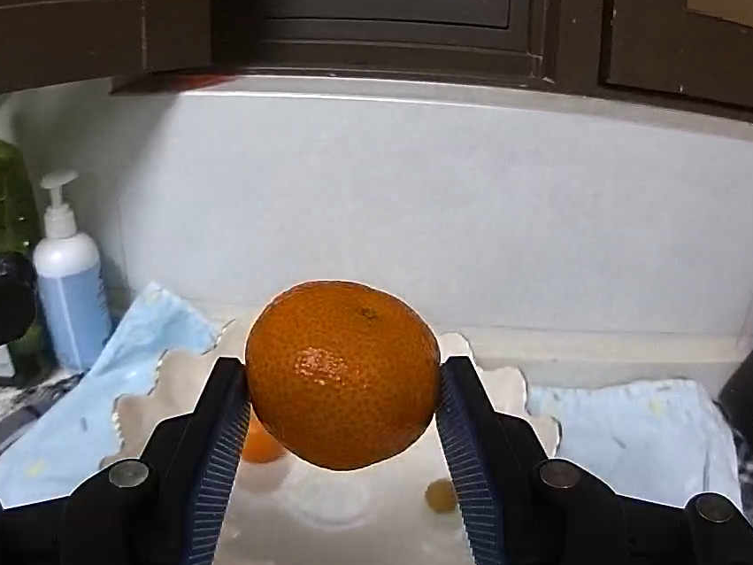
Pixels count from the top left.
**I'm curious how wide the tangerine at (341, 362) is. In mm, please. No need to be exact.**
41 millimeters

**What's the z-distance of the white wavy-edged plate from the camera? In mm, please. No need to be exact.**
290 millimeters

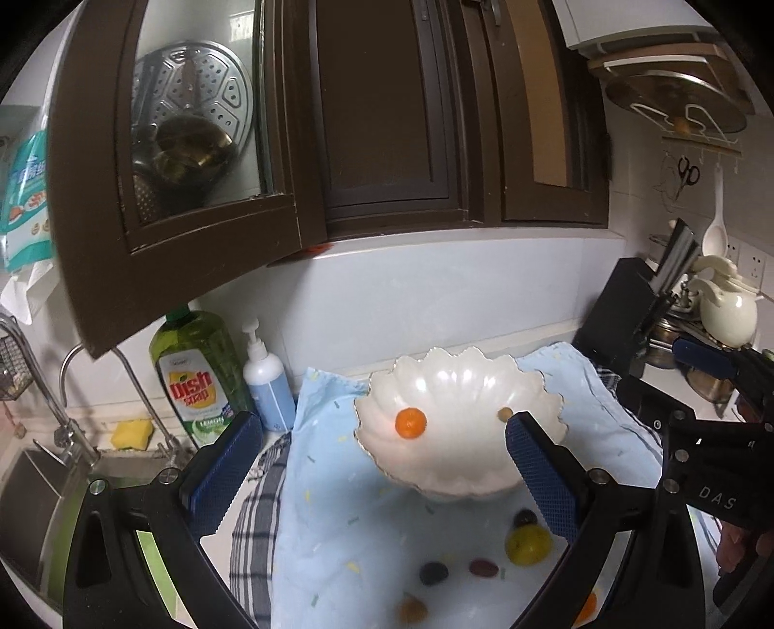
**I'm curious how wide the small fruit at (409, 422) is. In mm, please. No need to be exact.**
43 millimeters

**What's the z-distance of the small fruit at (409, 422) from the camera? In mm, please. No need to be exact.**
390 millimeters

